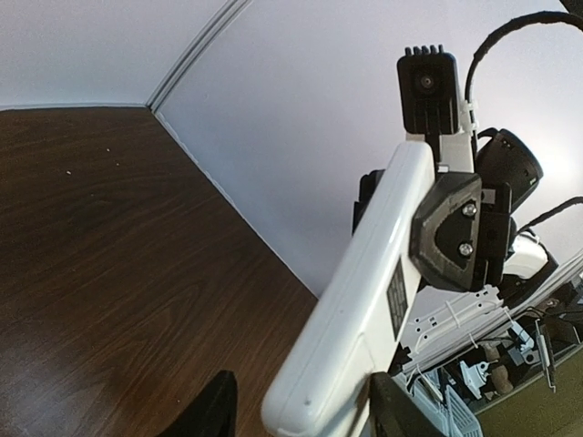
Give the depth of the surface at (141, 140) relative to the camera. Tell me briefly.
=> The depth is 56.4 cm.
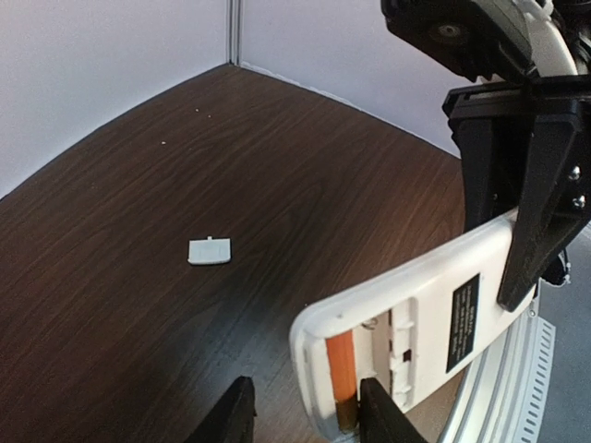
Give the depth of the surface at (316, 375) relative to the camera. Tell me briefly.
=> The depth is 7.5 cm.
